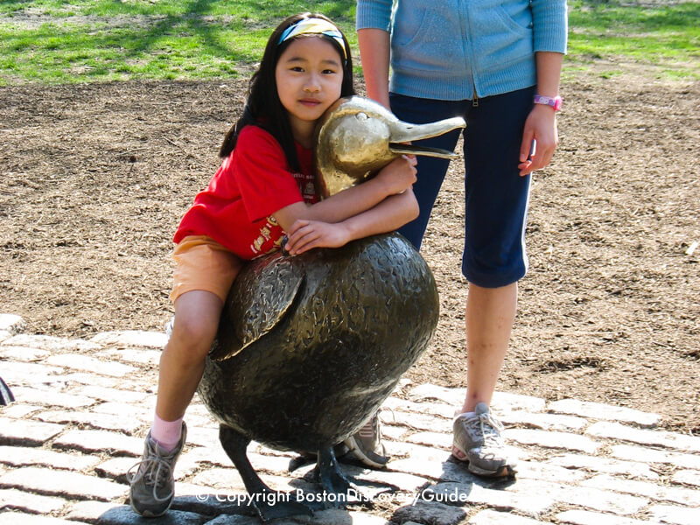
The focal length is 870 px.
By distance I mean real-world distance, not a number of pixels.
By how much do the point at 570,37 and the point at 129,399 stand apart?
8.87 meters

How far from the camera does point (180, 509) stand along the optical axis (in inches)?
109

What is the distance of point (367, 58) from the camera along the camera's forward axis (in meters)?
2.94

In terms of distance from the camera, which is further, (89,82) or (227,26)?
(227,26)

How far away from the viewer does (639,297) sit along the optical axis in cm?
473

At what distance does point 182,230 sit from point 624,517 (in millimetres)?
1640

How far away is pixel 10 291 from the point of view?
15.9ft

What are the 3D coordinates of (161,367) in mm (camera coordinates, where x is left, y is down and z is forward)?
(563, 315, 2584)

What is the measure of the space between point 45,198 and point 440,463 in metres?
4.09

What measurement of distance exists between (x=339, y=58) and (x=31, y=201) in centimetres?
423

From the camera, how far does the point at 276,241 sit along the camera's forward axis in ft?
8.42

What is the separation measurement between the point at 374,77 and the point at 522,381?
5.57 ft

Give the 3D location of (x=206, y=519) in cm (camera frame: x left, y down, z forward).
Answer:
(45, 81, 272)

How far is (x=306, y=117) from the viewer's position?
251 cm

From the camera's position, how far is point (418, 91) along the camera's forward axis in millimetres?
2967

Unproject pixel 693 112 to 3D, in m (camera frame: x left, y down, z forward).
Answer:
(-3.05, -1.33, 7.68)

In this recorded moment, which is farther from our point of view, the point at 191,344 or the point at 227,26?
the point at 227,26

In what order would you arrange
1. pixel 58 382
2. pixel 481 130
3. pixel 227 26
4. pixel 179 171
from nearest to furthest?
pixel 481 130 → pixel 58 382 → pixel 179 171 → pixel 227 26

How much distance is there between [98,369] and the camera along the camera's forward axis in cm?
392

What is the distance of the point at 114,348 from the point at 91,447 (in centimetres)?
104

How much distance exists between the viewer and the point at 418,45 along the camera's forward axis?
2.92 m

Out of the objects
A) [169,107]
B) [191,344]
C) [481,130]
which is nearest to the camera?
[191,344]

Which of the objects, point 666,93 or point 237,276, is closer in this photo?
point 237,276
